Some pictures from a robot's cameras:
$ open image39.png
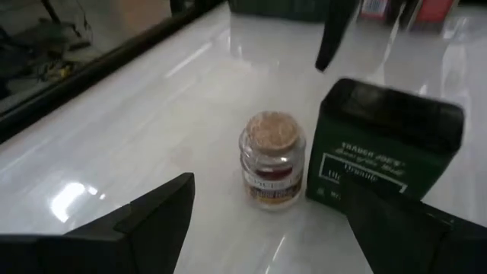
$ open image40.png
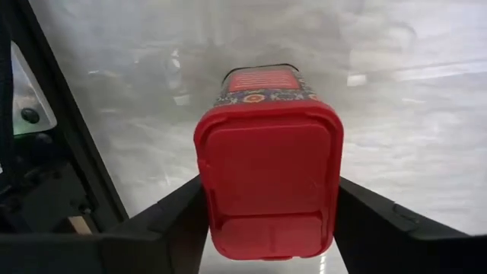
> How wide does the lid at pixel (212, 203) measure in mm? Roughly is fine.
My estimate is 46mm.
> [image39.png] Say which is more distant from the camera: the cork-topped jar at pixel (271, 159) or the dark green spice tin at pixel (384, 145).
The cork-topped jar, I'd say.
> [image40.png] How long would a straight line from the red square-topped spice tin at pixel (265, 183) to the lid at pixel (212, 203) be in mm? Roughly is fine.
About 20mm, straight-line.
